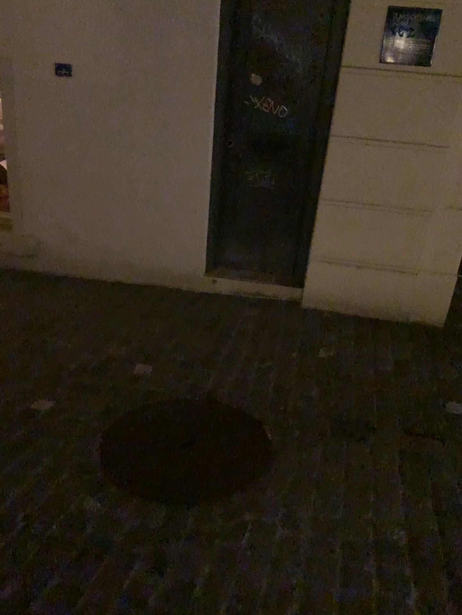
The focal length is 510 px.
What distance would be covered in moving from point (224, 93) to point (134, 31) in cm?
65

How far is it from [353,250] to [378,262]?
172 mm

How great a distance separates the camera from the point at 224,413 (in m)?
2.37

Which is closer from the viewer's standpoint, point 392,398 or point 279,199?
point 392,398

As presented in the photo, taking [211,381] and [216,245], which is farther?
[216,245]

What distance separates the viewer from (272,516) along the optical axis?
69.3 inches

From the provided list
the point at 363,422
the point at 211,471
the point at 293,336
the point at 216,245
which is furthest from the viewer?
the point at 216,245

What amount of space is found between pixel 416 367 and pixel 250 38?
2.22 m

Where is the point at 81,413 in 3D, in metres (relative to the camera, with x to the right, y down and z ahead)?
(-0.66, 0.50, 2.28)

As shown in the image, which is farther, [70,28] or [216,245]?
[216,245]

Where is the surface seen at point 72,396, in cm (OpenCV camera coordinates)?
(-74, 45, 240)

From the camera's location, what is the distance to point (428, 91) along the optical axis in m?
2.87

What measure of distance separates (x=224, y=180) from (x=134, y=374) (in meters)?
1.58

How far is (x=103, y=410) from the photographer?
2316mm

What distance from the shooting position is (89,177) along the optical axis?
11.5 ft

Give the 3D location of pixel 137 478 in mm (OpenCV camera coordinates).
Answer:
(-346, 661, 1910)

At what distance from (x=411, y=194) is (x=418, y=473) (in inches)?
67.8

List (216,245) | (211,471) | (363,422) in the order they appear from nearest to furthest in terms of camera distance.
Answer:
(211,471)
(363,422)
(216,245)

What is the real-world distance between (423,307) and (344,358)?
84cm

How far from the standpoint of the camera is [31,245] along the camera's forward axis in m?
3.78

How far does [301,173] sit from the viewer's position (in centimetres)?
343

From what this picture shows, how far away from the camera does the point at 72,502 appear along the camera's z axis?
1.75 metres

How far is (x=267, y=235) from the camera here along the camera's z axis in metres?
3.66
